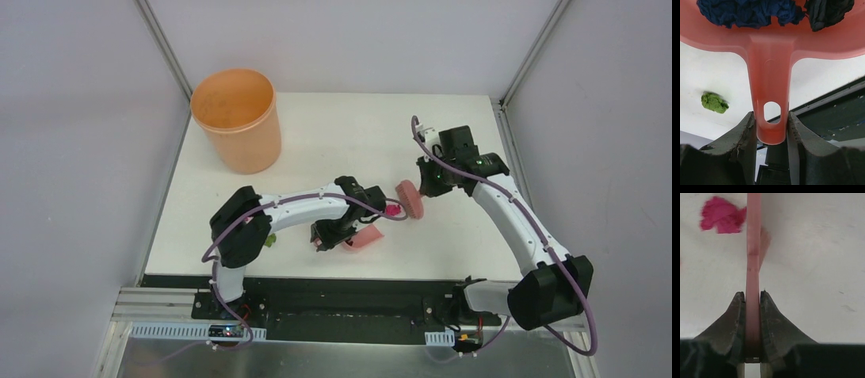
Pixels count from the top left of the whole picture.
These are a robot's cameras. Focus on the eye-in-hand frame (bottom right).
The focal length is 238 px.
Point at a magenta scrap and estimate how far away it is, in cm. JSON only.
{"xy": [721, 215], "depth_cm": 26.5}
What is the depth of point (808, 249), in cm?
28.5
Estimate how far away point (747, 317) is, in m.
0.103
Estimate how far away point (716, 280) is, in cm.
30.5
